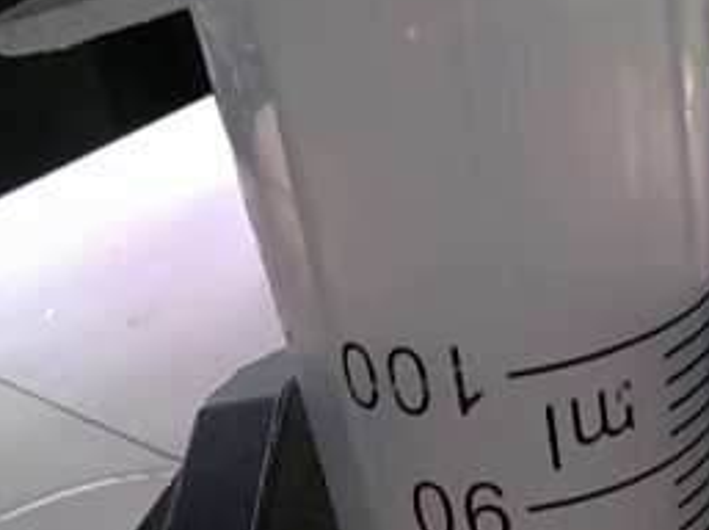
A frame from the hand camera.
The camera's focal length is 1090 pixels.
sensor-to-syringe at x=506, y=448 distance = 7.3cm
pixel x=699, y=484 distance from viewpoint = 7.8cm
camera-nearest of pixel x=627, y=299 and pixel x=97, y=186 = Pixel x=627, y=299
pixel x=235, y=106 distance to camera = 7.5cm
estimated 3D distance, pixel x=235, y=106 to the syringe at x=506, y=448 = 2.9cm
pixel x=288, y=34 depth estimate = 6.9cm
